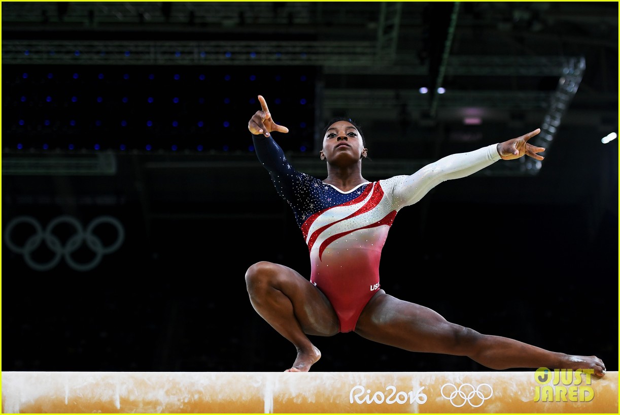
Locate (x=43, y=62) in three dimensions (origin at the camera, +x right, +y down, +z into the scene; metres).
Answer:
(-3.13, -1.70, 15.63)

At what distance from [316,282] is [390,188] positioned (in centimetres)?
67

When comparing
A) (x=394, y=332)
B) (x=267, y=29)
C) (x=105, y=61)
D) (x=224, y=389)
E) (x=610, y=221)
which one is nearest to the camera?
(x=224, y=389)

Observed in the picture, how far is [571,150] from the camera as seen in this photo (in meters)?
23.4

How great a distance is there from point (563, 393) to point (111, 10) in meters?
13.1

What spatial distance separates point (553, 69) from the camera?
1722 centimetres

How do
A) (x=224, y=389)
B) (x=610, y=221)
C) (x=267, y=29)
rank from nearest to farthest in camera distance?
1. (x=224, y=389)
2. (x=267, y=29)
3. (x=610, y=221)

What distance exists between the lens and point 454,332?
6.40 metres

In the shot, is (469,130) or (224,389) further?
(469,130)

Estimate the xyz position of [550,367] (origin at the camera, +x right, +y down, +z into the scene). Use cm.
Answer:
(111, 74, 613)

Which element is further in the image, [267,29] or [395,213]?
[267,29]

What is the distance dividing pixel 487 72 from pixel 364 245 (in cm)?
1099

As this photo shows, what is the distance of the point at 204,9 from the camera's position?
17.1m

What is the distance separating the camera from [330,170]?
7.44 meters

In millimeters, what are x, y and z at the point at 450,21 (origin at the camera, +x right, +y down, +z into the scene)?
(1505, -1992, 14266)

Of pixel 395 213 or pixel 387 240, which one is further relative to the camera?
pixel 387 240

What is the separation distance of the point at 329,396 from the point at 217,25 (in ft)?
45.4

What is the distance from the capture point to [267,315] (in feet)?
21.0

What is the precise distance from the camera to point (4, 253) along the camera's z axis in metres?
23.2

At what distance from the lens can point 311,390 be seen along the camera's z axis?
546cm

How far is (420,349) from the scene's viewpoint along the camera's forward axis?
6.54 m

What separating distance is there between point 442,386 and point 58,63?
10957mm

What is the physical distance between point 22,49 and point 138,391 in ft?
36.3
